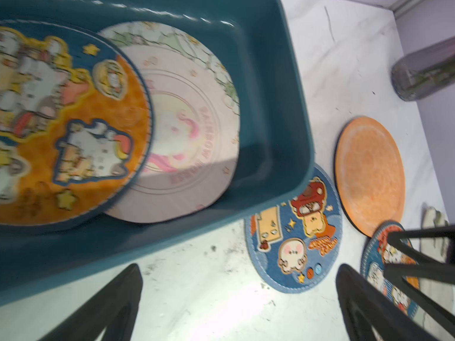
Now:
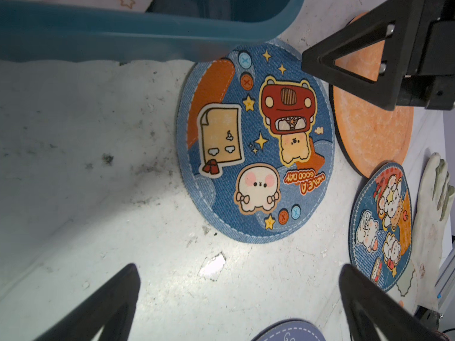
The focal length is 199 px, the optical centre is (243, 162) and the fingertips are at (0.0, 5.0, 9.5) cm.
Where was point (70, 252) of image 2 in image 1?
[197, 302]
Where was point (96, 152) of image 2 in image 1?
[208, 245]
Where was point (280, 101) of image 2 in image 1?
[301, 194]
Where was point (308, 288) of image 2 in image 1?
[332, 327]
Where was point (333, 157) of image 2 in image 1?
[341, 225]
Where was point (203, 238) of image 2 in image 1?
[261, 291]
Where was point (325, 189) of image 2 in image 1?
[338, 249]
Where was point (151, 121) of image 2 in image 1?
[232, 223]
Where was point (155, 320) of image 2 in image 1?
out of view
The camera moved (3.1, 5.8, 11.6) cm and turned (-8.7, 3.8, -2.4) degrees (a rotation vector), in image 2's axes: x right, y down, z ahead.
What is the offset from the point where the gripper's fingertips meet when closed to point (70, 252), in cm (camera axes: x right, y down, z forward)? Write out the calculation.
Same point in image 1: (197, 302)
Lens distortion: small
Without the rotation = (197, 302) rotated by (8.7, -3.8, 2.4) degrees = (183, 261)
Parallax in x = 183 - 70 = 113 px
Pixels from centre = 183 - 243 = -60 px
Depth = (focal length * move right - pixels from centre * move ahead) / parallax = (199 * 3.1 - (-60) * 11.6) / 113 = (616.9 - (-696)) / 113 = 1312.9 / 113 = 11.6 cm
Right of the camera: about -10.1 cm
Down from the camera: about 4.9 cm
Offset = (right, down, depth) - fingertips = (-10.1, 4.9, 11.6) - (0.0, 5.0, 9.5) = (-10.1, -0.1, 2.1) cm
Would closing now pinch that exact spot? no
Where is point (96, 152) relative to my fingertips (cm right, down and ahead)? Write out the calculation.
Same point in image 1: (208, 245)
Lens distortion: small
Without the rotation = (208, 245) rotated by (8.7, -3.8, 2.4) degrees = (194, 211)
Parallax in x = 194 - 96 = 98 px
Pixels from centre = 194 - 243 = -49 px
Depth = (focal length * move right - pixels from centre * move ahead) / parallax = (199 * 3.1 - (-49) * 11.6) / 98 = (616.9 - (-568.4)) / 98 = 1185.3 / 98 = 12.1 cm
Right of the camera = (x - centre x) * depth / focal length = (96 - 243) * 12.1 / 199 = -8.9 cm
Down from the camera = (y - centre y) * depth / focal length = (152 - 162) * 12.1 / 199 = -0.6 cm
Offset = (right, down, depth) - fingertips = (-8.9, -0.6, 12.1) - (0.0, 5.0, 9.5) = (-8.9, -5.6, 2.6) cm
Would closing now pinch that exact spot? no
